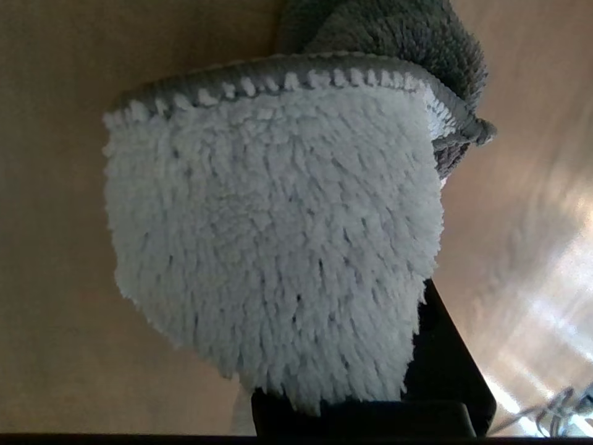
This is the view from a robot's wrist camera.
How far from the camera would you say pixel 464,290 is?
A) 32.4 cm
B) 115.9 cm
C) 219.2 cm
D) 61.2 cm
A)
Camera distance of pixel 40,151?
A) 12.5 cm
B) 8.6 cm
A)
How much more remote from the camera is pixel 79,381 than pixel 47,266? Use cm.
3.0 cm
